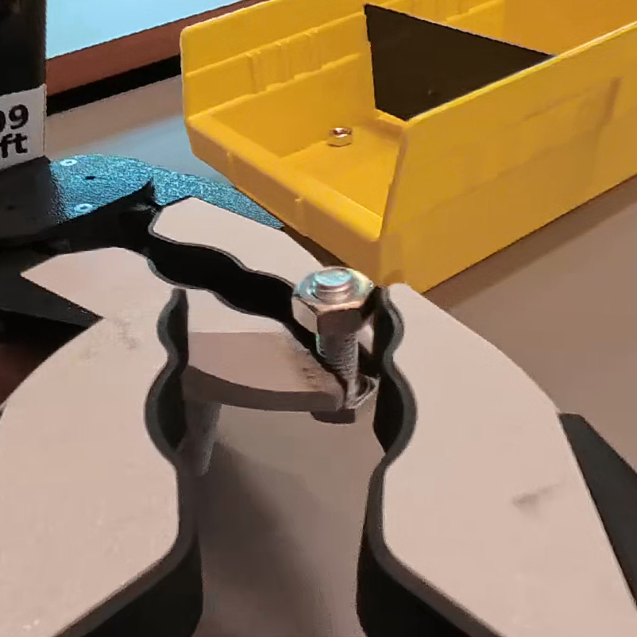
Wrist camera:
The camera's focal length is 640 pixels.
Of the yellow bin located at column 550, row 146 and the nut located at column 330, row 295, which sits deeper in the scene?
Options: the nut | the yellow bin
the yellow bin
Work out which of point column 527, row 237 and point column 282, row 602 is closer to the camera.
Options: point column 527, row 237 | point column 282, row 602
point column 282, row 602
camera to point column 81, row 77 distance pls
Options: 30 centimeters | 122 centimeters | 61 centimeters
61 centimeters
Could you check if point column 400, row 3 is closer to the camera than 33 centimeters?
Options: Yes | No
No
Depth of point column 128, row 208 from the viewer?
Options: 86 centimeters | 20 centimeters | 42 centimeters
20 centimeters
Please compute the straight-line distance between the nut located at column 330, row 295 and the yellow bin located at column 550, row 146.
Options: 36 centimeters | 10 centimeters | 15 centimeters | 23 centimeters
23 centimeters
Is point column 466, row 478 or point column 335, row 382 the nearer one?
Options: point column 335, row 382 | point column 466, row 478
point column 466, row 478
